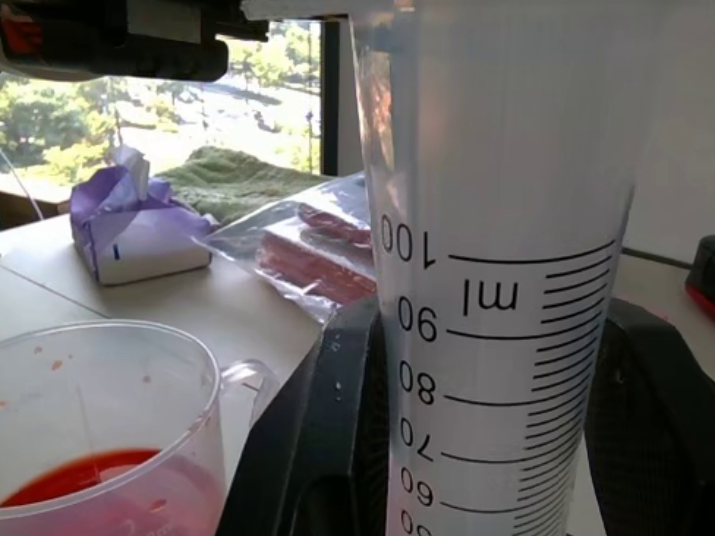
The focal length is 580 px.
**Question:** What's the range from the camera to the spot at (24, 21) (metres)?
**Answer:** 0.111 metres from the camera.

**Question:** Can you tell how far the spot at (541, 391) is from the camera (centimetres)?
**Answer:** The depth is 7.2 centimetres.

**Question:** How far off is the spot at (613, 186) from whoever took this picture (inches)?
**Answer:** I'd say 2.5 inches.

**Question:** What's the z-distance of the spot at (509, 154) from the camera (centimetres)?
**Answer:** I'd estimate 5.9 centimetres.

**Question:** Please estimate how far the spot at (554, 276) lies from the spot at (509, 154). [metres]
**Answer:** Close to 0.015 metres.

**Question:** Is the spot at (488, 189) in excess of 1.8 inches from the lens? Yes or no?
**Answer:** yes

